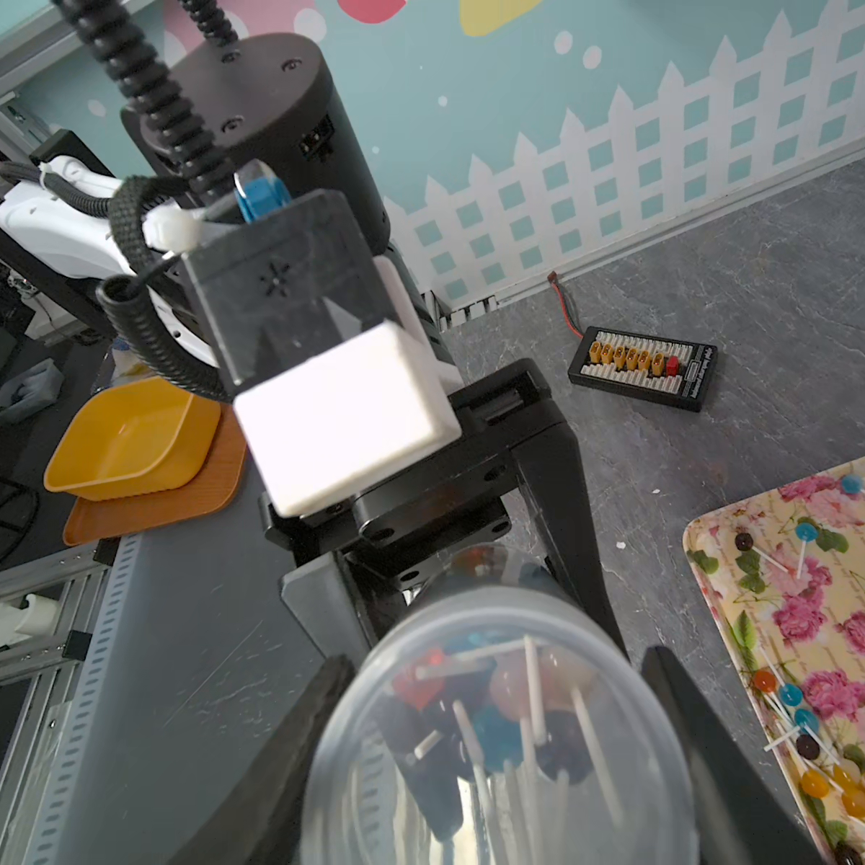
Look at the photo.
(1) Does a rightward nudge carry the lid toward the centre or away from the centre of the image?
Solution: away from the centre
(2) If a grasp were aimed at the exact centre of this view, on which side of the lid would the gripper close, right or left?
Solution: left
